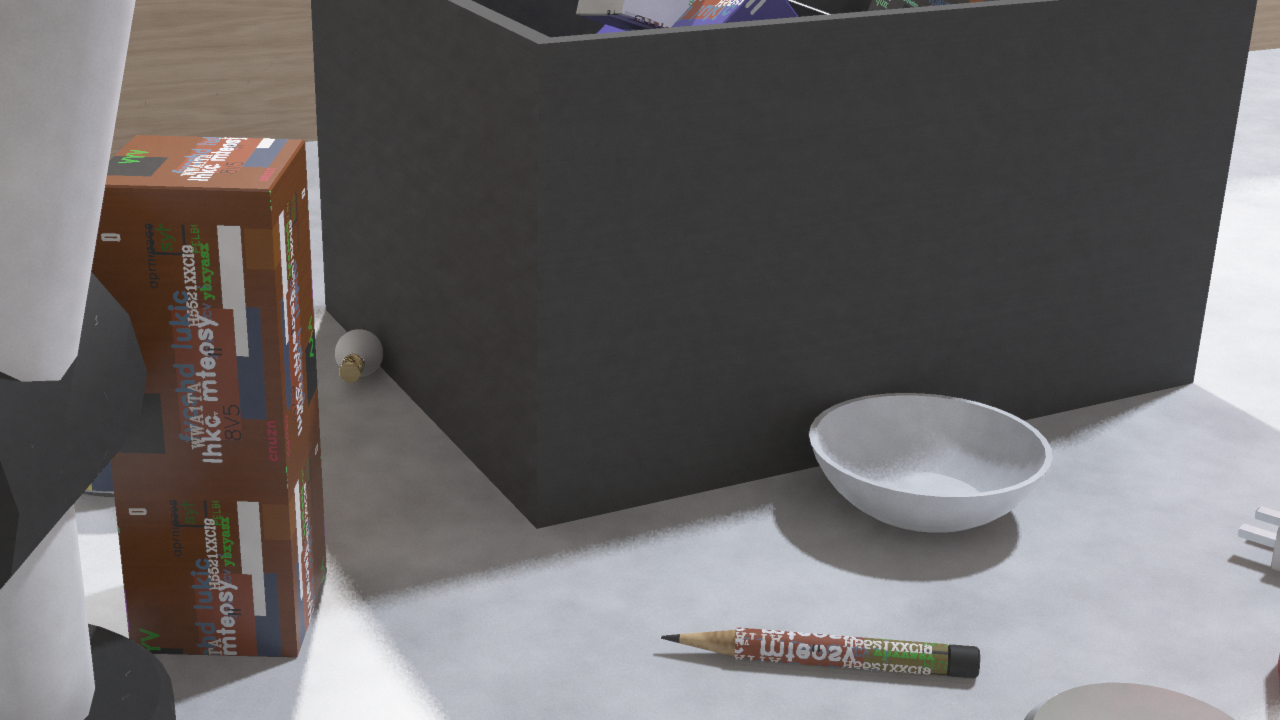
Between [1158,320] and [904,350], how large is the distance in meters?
0.17

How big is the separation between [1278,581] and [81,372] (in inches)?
20.00

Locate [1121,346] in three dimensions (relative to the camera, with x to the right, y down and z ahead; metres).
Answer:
(0.256, -0.007, 0.905)

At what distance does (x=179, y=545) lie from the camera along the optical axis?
2.114ft

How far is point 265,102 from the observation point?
1.32 meters

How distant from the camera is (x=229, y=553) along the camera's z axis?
646 mm

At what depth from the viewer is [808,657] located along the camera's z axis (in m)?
0.66

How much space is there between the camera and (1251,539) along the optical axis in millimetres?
754

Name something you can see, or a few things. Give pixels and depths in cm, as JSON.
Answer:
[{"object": "bowl", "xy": [929, 459], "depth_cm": 82.5}, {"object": "marker", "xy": [838, 651], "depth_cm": 66.1}]

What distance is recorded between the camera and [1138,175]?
2.839ft

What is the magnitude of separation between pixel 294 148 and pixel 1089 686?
13.77 inches

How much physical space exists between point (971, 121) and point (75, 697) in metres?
0.47

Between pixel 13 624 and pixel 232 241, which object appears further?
pixel 232 241

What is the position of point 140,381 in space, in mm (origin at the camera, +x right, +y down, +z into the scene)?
(-166, 7, 566)

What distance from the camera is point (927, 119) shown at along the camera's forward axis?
0.79 meters

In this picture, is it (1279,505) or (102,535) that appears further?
(1279,505)

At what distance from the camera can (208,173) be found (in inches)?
23.85

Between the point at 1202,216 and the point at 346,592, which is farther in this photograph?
the point at 1202,216
